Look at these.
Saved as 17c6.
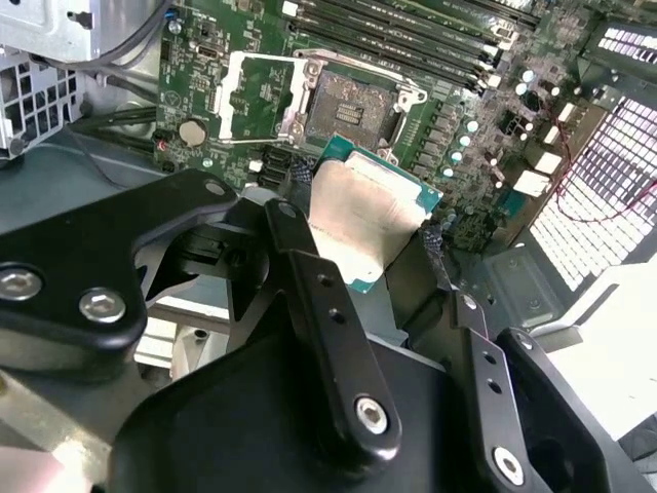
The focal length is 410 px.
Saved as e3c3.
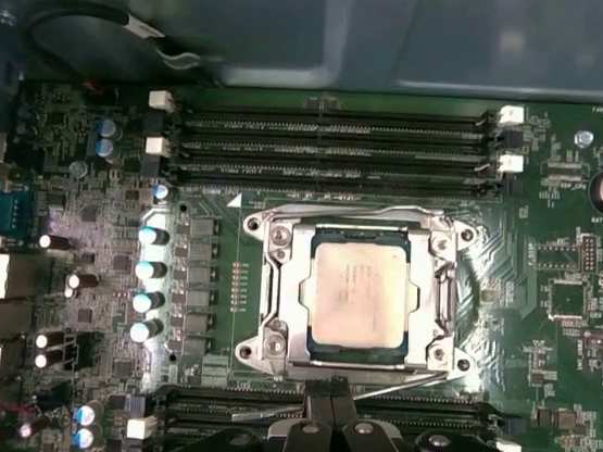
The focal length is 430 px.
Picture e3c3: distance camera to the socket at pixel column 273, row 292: 0.184 metres
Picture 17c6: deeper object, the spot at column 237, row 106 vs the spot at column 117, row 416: The spot at column 237, row 106
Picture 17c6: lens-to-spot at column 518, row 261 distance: 0.308 metres
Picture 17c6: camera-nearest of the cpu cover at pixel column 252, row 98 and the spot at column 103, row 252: The spot at column 103, row 252
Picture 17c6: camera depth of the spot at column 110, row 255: 0.070 metres
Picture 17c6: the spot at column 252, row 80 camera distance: 0.299 metres
